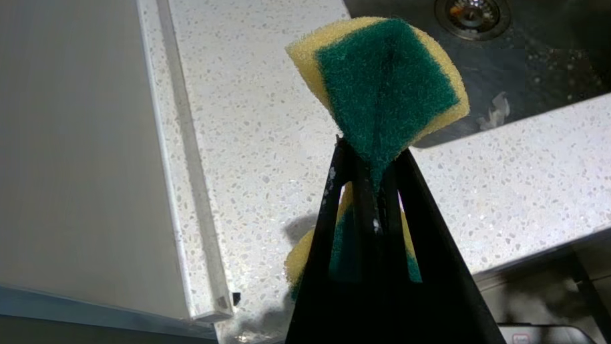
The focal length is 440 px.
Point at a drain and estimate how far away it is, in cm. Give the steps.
Position in the image: (473, 9)
Endpoints: (435, 11), (509, 11)
Span in pixels = 509 - 435 = 74 px
Actual span ≈ 11.2 cm
Distance from the camera = focal length * actual span / span in pixels = 440 * 11.2 / 74 = 66.6 cm
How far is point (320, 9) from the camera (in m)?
0.36
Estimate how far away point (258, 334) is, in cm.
25.0
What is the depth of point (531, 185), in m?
0.29
